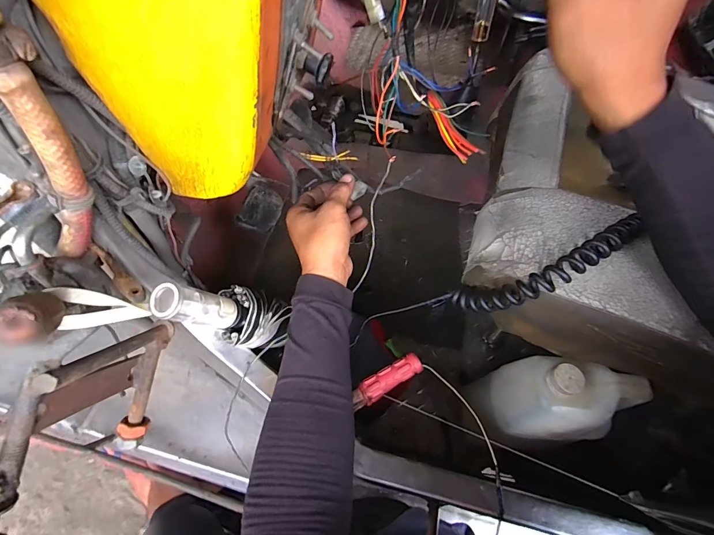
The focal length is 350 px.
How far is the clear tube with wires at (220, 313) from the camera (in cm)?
36.1
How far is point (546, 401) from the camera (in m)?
0.372
